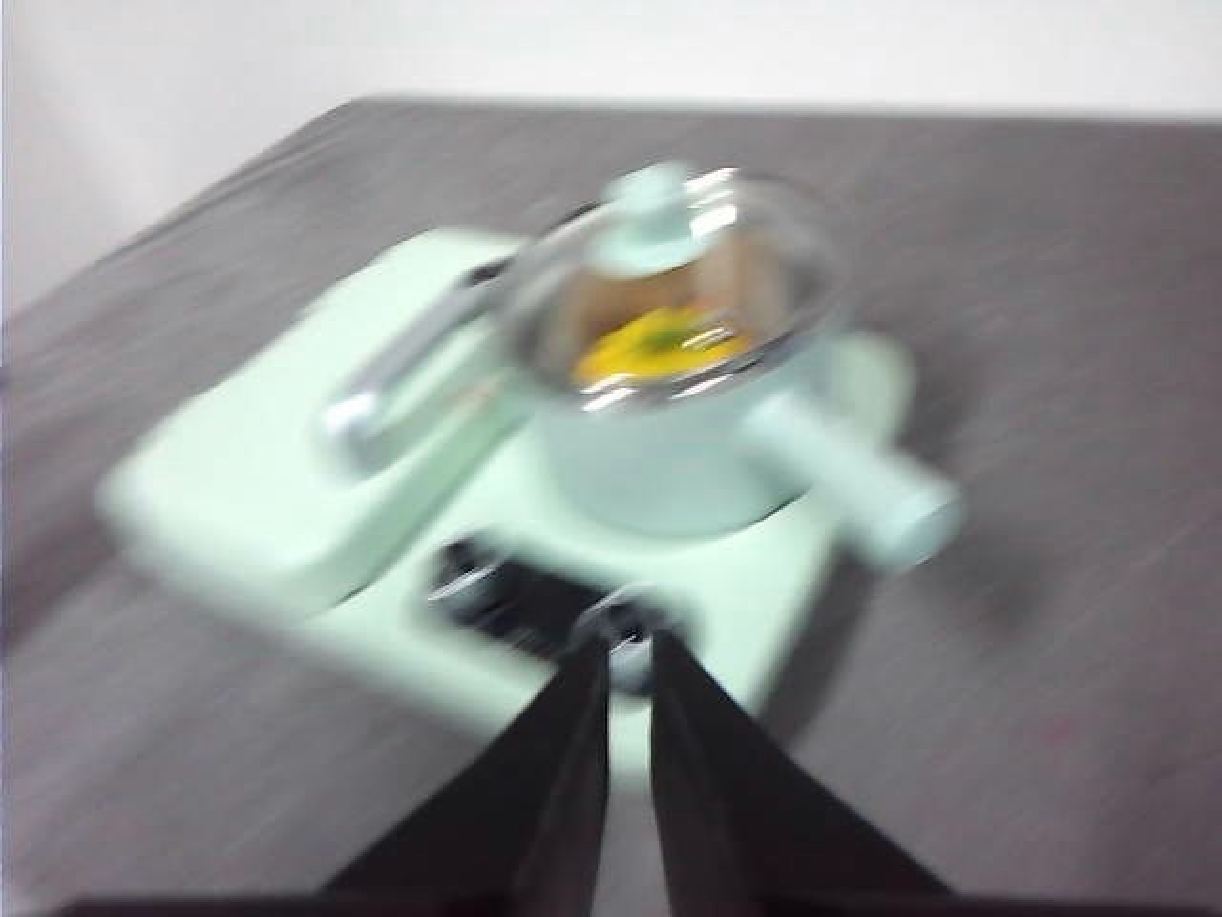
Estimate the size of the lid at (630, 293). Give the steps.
Actual size ≈ 15.0 cm
Endpoints: (510, 334), (836, 225)
Size in the image = √((836 − 510)² + (334 − 225)²) = 344 px
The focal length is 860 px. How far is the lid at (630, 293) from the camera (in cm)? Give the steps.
Distance from the camera = focal length × actual size / size in the image = 860 × 15.0 / 344 = 37.5 cm
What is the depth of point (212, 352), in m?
0.688
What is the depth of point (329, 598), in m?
0.395
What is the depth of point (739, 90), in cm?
81.5
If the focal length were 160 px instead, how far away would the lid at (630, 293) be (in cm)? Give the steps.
Distance from the camera = focal length × actual size / size in the image = 160 × 15.0 / 344 = 7.0 cm
